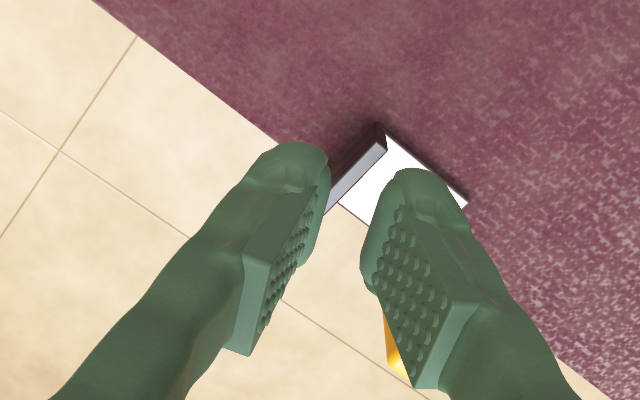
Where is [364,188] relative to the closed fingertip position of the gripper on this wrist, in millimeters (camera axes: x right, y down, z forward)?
(28, -11, 324)

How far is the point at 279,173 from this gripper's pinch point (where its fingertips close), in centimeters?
2.4

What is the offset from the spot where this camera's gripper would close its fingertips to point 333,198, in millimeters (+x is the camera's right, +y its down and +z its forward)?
(4, -3, 289)

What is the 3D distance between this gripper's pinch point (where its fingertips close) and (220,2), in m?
0.32

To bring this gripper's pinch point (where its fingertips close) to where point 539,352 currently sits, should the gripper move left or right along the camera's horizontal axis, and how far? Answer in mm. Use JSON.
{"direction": "right", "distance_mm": 29}

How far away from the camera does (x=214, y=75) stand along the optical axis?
433mm

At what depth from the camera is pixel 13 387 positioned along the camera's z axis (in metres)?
1.60

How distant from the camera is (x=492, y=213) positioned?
0.48 m

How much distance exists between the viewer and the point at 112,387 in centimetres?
7.1

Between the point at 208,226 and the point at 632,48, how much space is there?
405mm

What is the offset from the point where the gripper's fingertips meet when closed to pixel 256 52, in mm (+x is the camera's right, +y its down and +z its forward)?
(-51, -107, 289)

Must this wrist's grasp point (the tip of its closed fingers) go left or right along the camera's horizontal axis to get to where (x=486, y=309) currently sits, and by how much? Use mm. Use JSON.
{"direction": "right", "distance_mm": 22}

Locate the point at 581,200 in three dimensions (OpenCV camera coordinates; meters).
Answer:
(0.207, 0.000, 0.471)

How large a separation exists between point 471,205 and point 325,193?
1.225 feet

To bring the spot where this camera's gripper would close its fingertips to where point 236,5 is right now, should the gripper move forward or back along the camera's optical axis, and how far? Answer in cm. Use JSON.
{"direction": "forward", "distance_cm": 27.4}

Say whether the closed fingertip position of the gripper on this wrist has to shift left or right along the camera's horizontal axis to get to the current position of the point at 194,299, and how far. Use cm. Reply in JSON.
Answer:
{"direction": "left", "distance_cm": 2.4}

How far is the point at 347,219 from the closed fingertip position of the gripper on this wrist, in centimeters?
118.5

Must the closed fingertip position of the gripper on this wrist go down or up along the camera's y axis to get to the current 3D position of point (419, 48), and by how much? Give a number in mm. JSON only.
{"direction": "up", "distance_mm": 109}

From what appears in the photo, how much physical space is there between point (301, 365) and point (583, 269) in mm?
1123

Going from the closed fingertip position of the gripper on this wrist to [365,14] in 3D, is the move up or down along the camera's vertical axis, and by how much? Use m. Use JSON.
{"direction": "up", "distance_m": 0.130}
